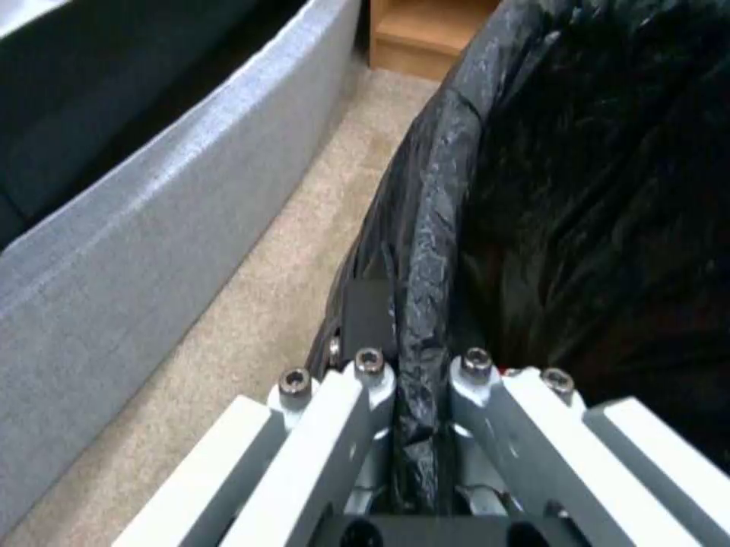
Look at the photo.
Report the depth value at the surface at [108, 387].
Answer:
39.5 centimeters.
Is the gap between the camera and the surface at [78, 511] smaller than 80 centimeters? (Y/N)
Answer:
Y.
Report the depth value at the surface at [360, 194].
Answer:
63.0 centimeters.
